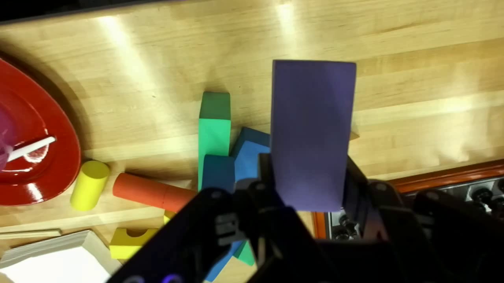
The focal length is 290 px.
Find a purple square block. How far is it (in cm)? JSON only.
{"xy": [312, 118], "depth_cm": 13.6}
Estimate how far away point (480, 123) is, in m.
0.447
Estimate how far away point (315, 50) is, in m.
0.366
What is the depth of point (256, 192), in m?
0.121
